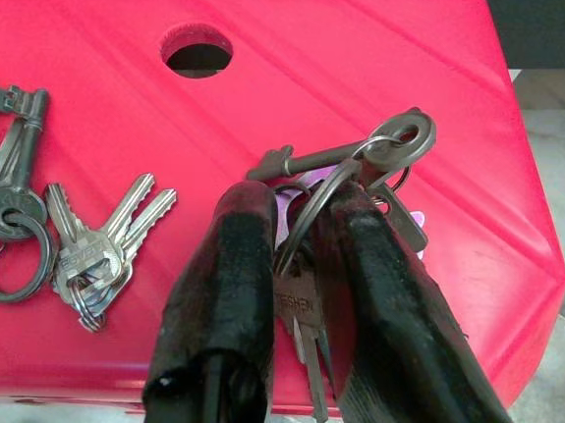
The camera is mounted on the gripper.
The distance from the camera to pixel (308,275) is 4 inches.
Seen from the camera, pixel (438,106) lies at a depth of 6 inches.
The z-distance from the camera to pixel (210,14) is 7 inches.
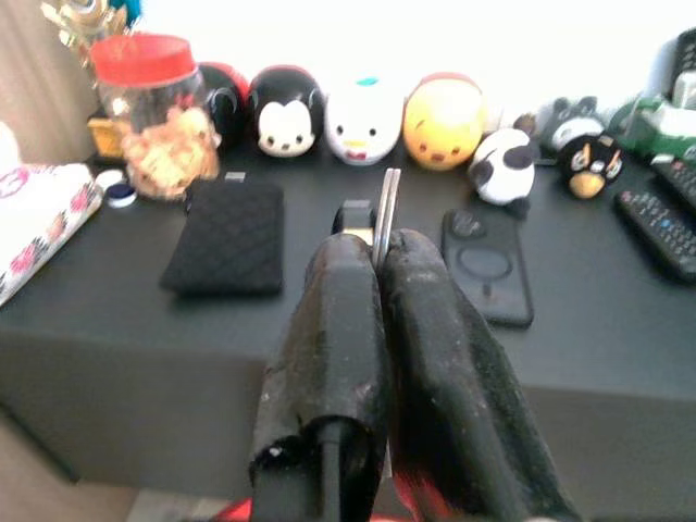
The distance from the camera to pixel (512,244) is 18 inches.
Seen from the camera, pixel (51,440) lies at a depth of 21 inches.
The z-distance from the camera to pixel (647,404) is 14 inches.
